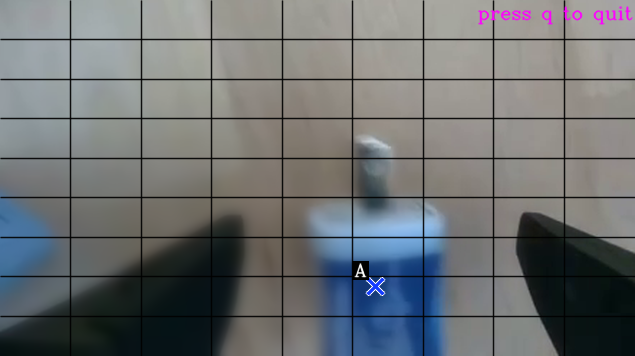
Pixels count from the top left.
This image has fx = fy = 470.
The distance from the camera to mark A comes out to 0.101 metres.
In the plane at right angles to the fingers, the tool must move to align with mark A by 0.003 metres left and 0.006 metres down.
